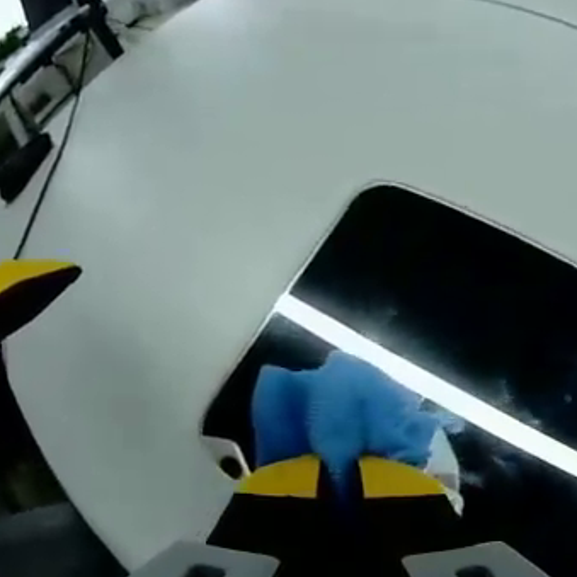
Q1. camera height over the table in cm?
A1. 15.1

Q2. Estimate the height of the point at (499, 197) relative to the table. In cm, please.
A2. 0.0

